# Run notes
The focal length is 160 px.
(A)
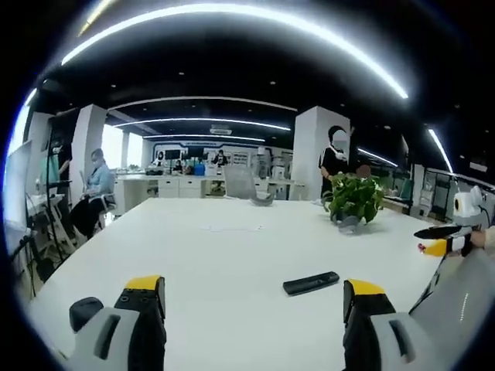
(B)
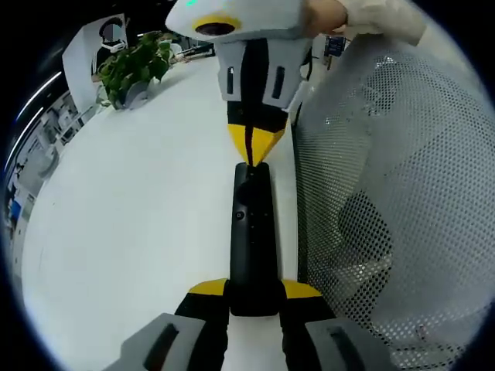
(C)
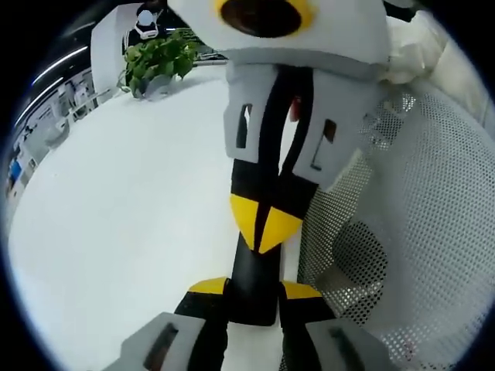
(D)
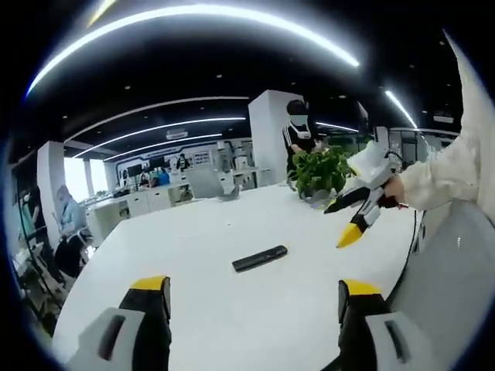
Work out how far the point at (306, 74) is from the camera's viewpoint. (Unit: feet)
8 ft, roughly.

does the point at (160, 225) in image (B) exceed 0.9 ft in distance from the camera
No

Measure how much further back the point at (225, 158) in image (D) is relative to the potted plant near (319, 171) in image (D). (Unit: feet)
About 9 ft further away.

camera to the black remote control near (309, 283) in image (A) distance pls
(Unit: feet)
It's roughly 1 ft from the lens.

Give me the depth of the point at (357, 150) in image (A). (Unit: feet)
About 11 ft.

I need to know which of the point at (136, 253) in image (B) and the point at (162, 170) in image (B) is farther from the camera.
Farther: the point at (162, 170) in image (B)

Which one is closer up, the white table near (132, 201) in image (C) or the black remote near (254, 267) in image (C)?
The black remote.

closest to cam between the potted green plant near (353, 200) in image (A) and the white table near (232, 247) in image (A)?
I'd say the white table.

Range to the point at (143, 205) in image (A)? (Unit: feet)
3 ft or so.

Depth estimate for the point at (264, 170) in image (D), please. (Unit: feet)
Maybe 11 ft.

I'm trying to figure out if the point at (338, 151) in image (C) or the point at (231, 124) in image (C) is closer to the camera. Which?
The point at (338, 151) in image (C) is nearer.

